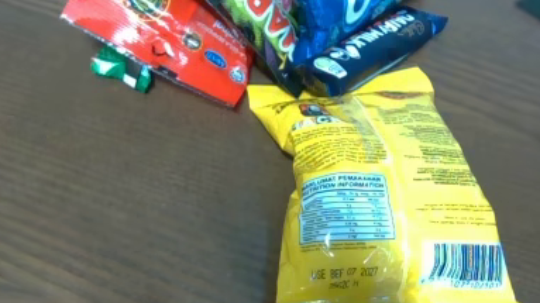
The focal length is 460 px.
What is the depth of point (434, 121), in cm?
23.9
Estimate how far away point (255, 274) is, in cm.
22.0
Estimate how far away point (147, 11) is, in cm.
26.5
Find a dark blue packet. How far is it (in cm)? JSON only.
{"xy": [365, 55], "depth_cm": 28.2}
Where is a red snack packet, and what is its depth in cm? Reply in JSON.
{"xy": [131, 6], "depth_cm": 26.3}
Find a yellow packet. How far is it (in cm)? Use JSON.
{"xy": [391, 251], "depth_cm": 19.2}
